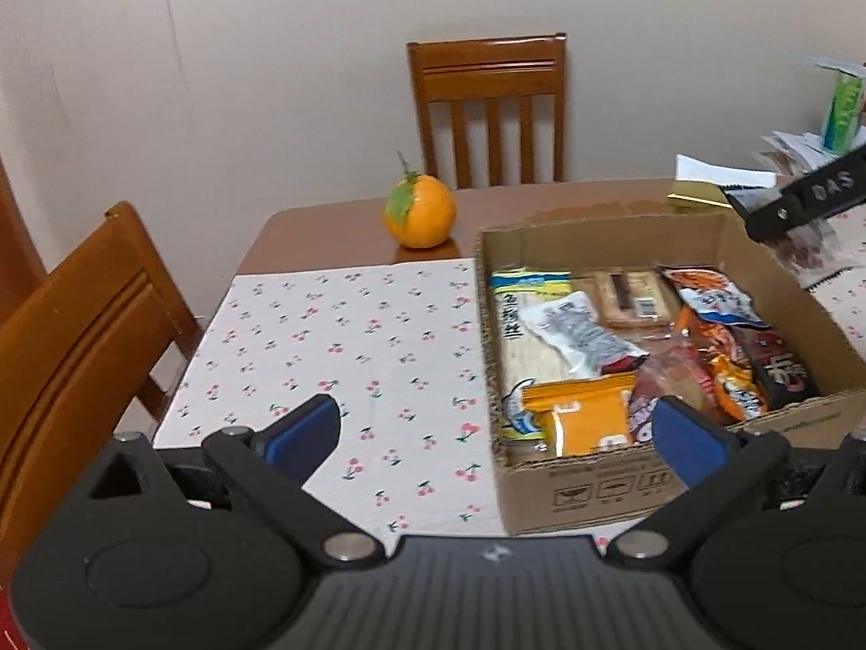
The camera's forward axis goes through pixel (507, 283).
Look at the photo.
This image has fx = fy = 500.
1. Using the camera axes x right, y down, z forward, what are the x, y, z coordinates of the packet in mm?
(164, -16, 219)
